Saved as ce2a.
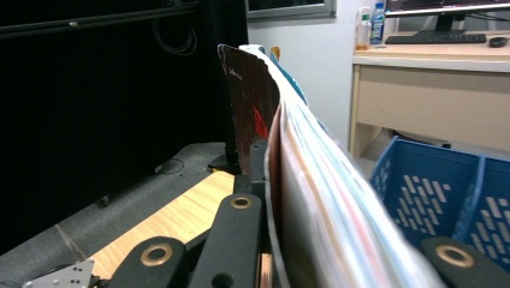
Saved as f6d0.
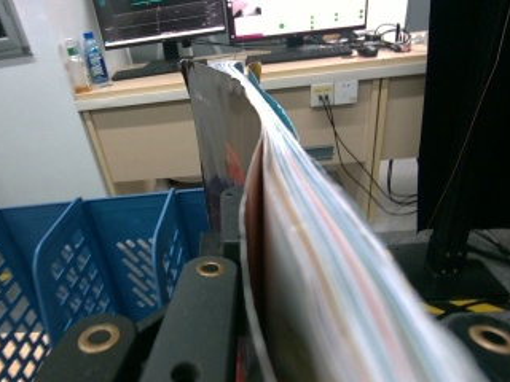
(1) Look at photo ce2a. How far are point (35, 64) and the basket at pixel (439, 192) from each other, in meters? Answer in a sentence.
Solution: It's about 1.43 meters.
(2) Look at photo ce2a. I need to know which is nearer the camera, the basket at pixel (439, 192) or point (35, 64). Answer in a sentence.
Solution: The basket at pixel (439, 192) is the nearer one.
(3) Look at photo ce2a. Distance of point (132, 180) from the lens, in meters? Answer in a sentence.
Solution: That's 1.83 meters.
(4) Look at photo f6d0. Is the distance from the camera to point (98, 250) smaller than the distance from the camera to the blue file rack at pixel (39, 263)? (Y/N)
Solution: N.
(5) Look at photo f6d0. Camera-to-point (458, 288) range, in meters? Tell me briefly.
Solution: Roughly 1.29 meters.
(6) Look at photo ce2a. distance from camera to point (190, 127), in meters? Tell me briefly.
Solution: Approximately 1.91 meters.
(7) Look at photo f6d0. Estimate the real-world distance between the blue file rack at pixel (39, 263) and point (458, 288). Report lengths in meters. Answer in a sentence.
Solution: I'd say 1.41 meters.
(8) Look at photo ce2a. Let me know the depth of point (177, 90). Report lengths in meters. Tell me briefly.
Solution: 1.70 meters.
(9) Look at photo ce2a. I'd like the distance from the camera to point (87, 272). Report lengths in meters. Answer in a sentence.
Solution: I'd estimate 0.39 meters.
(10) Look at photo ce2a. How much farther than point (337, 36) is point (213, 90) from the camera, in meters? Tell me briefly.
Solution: Something like 0.31 meters.
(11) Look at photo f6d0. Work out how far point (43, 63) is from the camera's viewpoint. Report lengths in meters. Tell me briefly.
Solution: About 1.24 meters from the camera.
